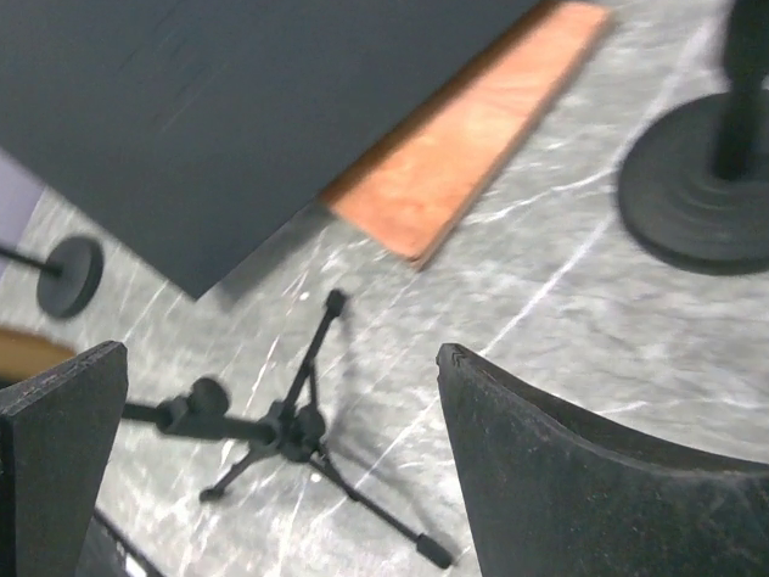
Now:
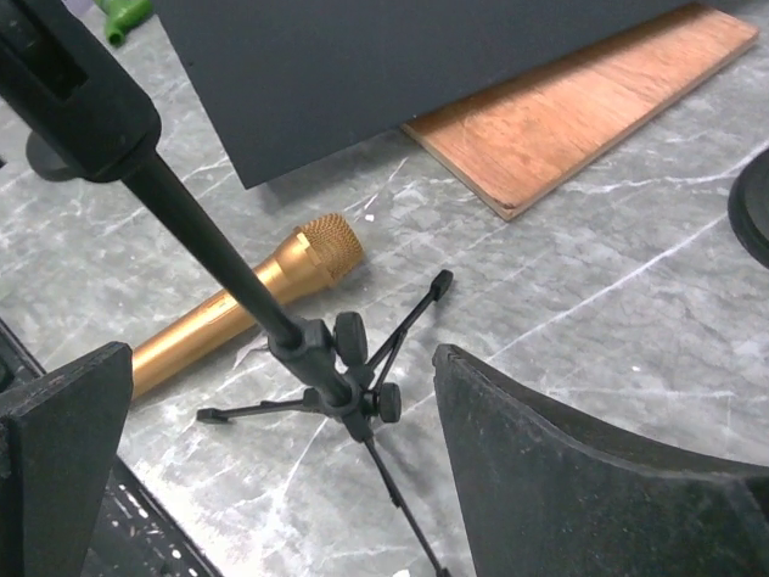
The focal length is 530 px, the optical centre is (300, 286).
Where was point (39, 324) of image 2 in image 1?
hidden
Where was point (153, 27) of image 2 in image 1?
hidden
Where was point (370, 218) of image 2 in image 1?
[305, 296]
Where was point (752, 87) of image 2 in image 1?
[619, 67]
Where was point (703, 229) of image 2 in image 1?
[595, 234]
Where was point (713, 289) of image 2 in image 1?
[613, 295]
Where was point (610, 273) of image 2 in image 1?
[517, 301]
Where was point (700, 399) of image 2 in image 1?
[616, 415]
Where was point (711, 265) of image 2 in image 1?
[608, 271]
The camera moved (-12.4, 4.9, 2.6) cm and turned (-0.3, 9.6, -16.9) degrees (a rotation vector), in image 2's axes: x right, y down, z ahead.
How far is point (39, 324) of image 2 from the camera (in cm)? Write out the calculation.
In image 1: hidden, so can't triangulate
Estimated depth ≈ 46.0 cm
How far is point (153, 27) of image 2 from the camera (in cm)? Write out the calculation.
In image 1: hidden, so can't triangulate
Estimated depth ≈ 61.0 cm
